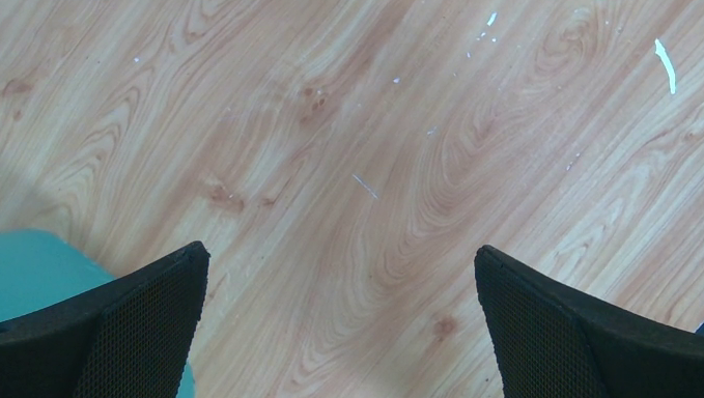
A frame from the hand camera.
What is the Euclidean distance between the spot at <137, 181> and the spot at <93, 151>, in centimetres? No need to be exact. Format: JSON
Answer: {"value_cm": 4}
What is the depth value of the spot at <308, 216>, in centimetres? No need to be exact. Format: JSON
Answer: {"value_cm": 30}
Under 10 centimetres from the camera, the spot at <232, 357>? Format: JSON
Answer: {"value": false}
